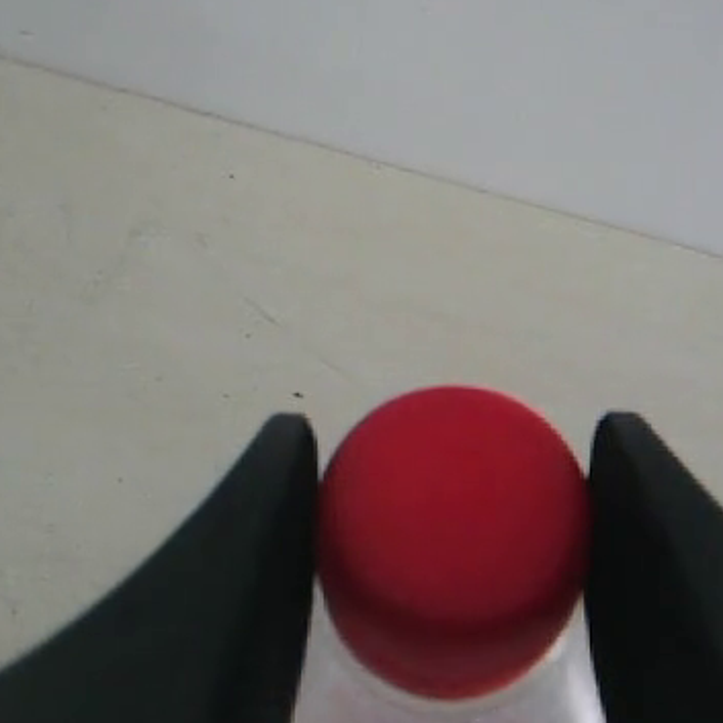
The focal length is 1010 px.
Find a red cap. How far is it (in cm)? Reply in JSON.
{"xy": [453, 537], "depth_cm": 10.4}
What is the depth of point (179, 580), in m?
0.082
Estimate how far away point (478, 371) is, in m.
0.422
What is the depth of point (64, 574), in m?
0.309
